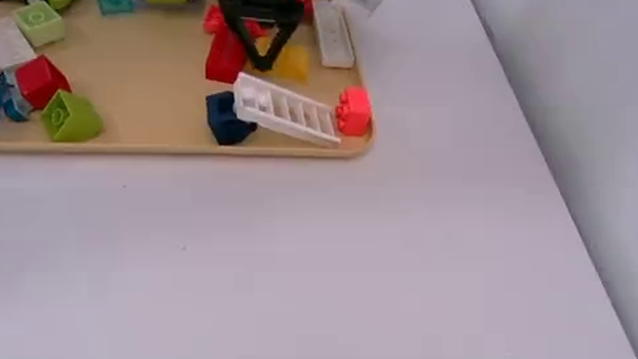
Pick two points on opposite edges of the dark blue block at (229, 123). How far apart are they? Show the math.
Real size ≈ 4.6 cm
Opposite edges: (208, 95), (242, 140)
Size in pixels = √((242 - 208)² + (140 - 95)²) = 56 px
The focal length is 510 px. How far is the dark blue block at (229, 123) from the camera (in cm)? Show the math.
Distance from the camera = focal length × real size / size in pixels = 510 × 4.6 / 56 = 41.9 cm
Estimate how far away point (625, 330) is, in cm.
43.3
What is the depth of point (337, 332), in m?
0.372
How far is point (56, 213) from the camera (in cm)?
38.8
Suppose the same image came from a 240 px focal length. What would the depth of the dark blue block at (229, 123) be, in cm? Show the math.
Distance from the camera = focal length × real size / size in pixels = 240 × 4.6 / 56 = 19.7 cm
